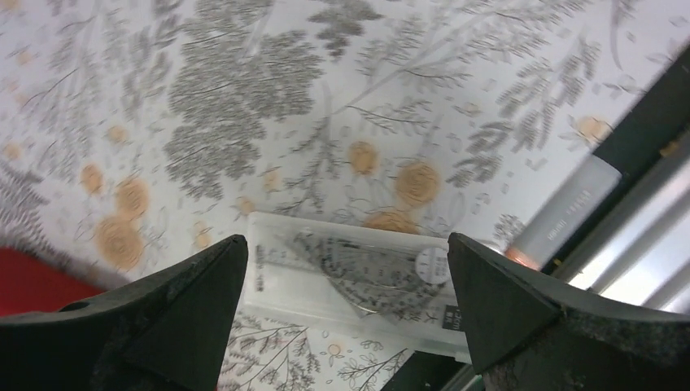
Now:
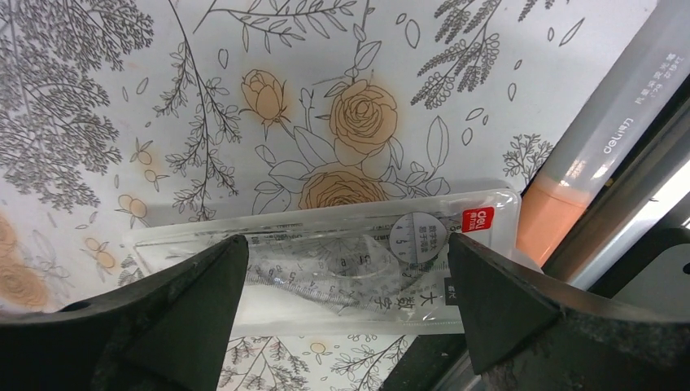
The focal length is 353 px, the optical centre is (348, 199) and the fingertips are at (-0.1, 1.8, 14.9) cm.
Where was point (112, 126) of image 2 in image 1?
[259, 152]
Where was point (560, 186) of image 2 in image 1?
[521, 255]
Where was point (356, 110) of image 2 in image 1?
[414, 178]
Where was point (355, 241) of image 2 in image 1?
[392, 258]
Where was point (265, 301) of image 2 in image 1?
[315, 294]
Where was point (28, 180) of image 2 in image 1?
[180, 172]
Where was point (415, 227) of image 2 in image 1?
[434, 257]
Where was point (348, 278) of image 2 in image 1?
[379, 288]
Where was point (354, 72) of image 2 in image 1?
[419, 157]
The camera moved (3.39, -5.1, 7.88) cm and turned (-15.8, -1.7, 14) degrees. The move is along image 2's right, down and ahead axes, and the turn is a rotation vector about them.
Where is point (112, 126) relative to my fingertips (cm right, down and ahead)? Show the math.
In image 1: (259, 152)
Lens distortion: small
Corrected for the turn = (259, 152) rotated by (15.8, 1.7, -14) degrees = (243, 72)
Disparity in x = 243 - 112 = 131 px
Pixels from centre = 243 - 348 = -105 px
Depth = (focal length · move right - pixels from centre · move ahead) / disparity = (353 · 3.39 - (-105) · 7.88) / 131 = (1196.67 - (-827.4)) / 131 = 2024.07 / 131 = 15.5 cm
Right of the camera ≈ -10.5 cm
Down from the camera ≈ -3.3 cm
Offset = (right, down, depth) - fingertips = (-10.5, -3.3, 15.5) - (-0.1, 1.8, 14.9) = (-10.4, -5.1, 0.6) cm
Between the fingers? no
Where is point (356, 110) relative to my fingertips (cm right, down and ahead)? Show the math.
In image 1: (414, 178)
Lens distortion: small
Corrected for the turn = (414, 178) rotated by (15.8, 1.7, -14) degrees = (409, 58)
Disparity in x = 409 - 356 = 53 px
Pixels from centre = 409 - 348 = 61 px
Depth = (focal length · move right - pixels from centre · move ahead) / disparity = (353 · 3.39 - 61 · 7.88) / 53 = (1196.67 - 480.68) / 53 = 715.99 / 53 = 13.5 cm
Right of the camera = (x - centre x) · depth / focal length = (356 - 348) · 13.5 / 353 = 0.3 cm
Down from the camera = (y - centre y) · depth / focal length = (110 - 199) · 13.5 / 353 = -3.4 cm
Offset = (right, down, depth) - fingertips = (0.3, -3.4, 13.5) - (-0.1, 1.8, 14.9) = (0.4, -5.2, -1.4) cm
Between the fingers? no
